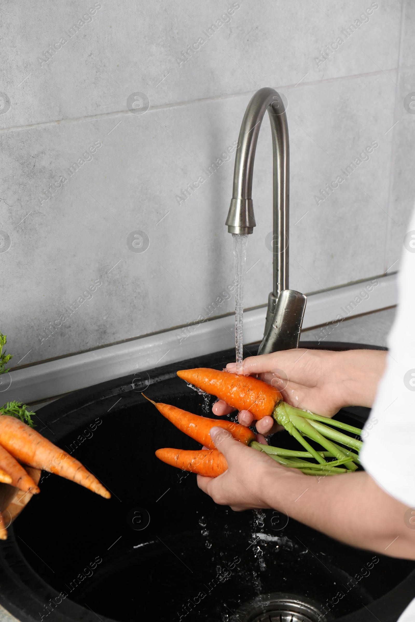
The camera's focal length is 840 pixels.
Operator: Tell me which is bigger: the stream of running water or the bunch of carrots at (x=261, y=407).
A) the bunch of carrots
B) the stream of running water
Robot: A)
Operator: Compared to 200 mm, is the bunch of carrots at (x=261, y=407) wider?
A) No
B) Yes
Robot: A)
Operator: Looking at this photo, what's the depth of the bunch of carrots at (x=261, y=407)?
A) 2259 mm
B) 1089 mm
C) 525 mm
Robot: B)
Operator: I'm about to grab the orange carrot at (x=202, y=424). How wide is it?
A) 15 mm
B) 47 mm
C) 22 mm
D) 32 mm
Robot: D)
Operator: Looking at the picture, what's the actual width of the green carrot stem at (x=298, y=462)?
Robot: 9 mm
